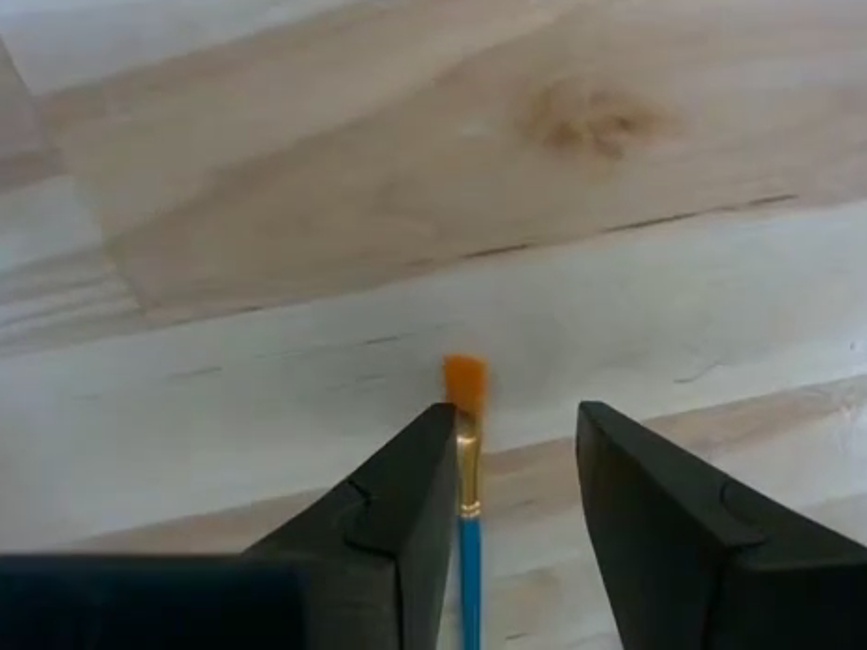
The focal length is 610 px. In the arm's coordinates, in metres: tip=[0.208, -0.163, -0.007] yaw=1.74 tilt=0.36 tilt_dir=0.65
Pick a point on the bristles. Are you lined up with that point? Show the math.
Bristles: pixel (465, 381)
Spot straight below the gripper: (512, 393)
Gap right in the picture ≈ -0.008 m
Gap up in the picture ≈ 0.004 m
Picture right, in the arm's axes = (cos(yaw), sin(yaw)) = (cos(1.74), sin(1.74)) = (-0.168, 0.986)
Picture up, in the arm's axes = (-sin(yaw), cos(yaw)) = (-0.986, -0.168)
Move = gap right × picture right + gap up × picture up = -0.008 × (-0.168, 0.986) + 0.004 × (-0.986, -0.168) = (-0.003, -0.009) m
Goal = tip + move = (0.208, -0.163) + (-0.003, -0.009) = (0.205, -0.172) m
Distance to move = √((-0.003)² + (-0.009)²) = 0.009 m
Lined up (within 0.02 m)? 0.009 < 0.02, so yes
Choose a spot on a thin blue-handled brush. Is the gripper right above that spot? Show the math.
Thin blue-handled brush: pixel (470, 540)
Spot straight below the gripper: (512, 393)
Gap right in the picture ≈ -0.008 m
Gap up in the picture ≈ -0.043 m
Picture right, in the arm's axes = (cos(yaw), sin(yaw)) = (cos(1.74), sin(1.74)) = (-0.168, 0.986)
Picture up, in the arm's axes = (-sin(yaw), cos(yaw)) = (-0.986, -0.168)
Move = gap right × picture right + gap up × picture up = -0.008 × (-0.168, 0.986) + (-0.043) × (-0.986, -0.168) = (0.044, -0.001) m
Goal = tip + move = (0.208, -0.163) + (0.044, -0.001) = (0.252, -0.164) m
Distance to move = √(0.044² + (-0.001)²) = 0.044 m
Lined up (within 0.02 m)? 0.044 ≥ 0.02, so no
